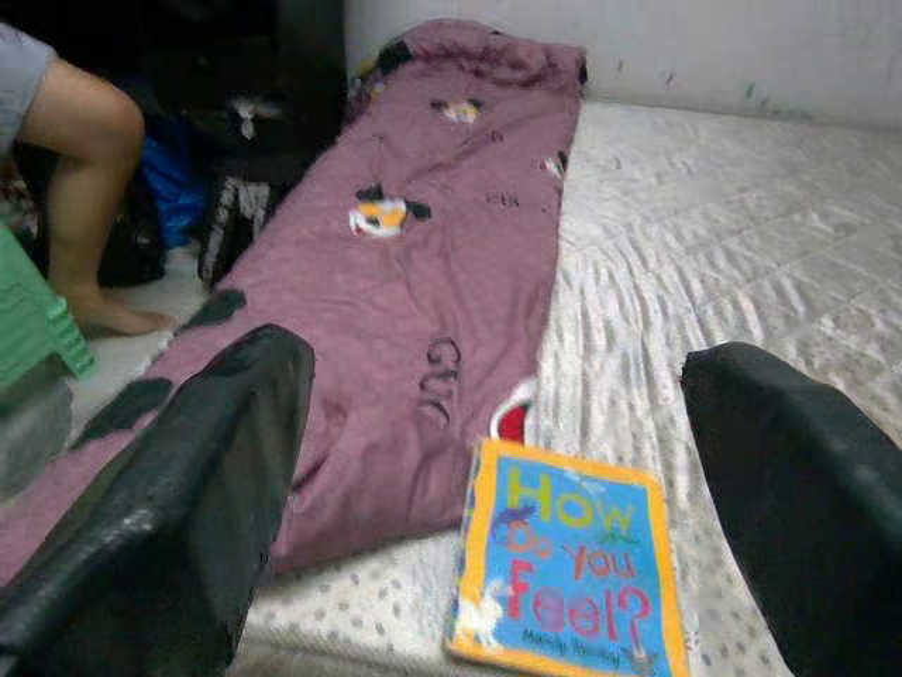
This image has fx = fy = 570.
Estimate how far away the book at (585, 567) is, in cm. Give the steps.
Physical size ≈ 16.6 cm
Opposite edges: (462, 548), (675, 582)
Size in pixels = √((675 - 462)² + (582 - 548)²) = 216 px
Distance from the camera = focal length × physical size / size in pixels = 570 × 16.6 / 216 = 43.8 cm
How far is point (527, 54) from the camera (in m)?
1.30
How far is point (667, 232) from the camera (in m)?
0.89
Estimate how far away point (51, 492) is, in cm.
44.8
